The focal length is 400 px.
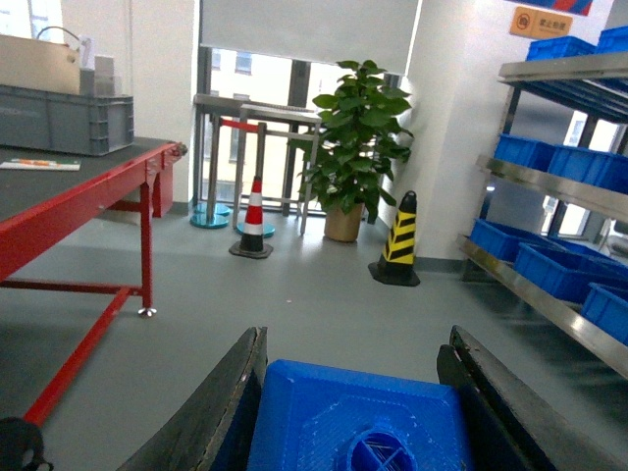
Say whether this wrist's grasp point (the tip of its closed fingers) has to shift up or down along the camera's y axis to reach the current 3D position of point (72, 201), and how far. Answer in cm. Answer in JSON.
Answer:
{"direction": "up", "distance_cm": 13.9}

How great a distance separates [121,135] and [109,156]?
209mm

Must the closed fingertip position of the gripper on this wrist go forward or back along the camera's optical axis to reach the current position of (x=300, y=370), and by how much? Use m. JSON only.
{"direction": "back", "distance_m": 0.021}

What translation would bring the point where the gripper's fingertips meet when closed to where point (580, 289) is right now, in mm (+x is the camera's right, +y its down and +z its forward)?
(1295, 206, 1863)

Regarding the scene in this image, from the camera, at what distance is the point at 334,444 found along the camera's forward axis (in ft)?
0.227

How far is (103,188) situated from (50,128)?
50.5cm

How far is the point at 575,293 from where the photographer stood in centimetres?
197.0

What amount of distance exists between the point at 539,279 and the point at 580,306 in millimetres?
242

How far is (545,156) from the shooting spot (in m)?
2.158

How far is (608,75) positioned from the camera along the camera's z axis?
177.4 centimetres

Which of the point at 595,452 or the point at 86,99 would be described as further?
the point at 86,99

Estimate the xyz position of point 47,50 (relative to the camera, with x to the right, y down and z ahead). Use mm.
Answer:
(-1019, -727, 1471)

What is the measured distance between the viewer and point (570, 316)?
72.31 inches

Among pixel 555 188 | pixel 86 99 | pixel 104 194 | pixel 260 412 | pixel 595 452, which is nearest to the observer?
pixel 595 452

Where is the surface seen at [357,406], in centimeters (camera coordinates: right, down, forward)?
(0.7, 3.1, 7.4)

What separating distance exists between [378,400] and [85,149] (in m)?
1.804

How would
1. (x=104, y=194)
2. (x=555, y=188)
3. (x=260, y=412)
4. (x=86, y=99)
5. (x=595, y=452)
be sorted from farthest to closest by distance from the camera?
(x=555, y=188)
(x=86, y=99)
(x=104, y=194)
(x=260, y=412)
(x=595, y=452)

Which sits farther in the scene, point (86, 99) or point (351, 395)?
point (86, 99)

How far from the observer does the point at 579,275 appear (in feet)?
6.347

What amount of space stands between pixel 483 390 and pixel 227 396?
47mm

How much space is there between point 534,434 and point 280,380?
0.149 feet

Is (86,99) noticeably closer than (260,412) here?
No

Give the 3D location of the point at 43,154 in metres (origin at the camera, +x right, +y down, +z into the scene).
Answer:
(-1.039, -0.339, 1.476)

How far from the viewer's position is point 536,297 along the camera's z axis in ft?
6.750

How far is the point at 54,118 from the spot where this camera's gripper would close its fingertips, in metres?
1.825

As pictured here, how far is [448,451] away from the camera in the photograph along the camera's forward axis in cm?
7.4

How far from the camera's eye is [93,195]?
119.7 cm
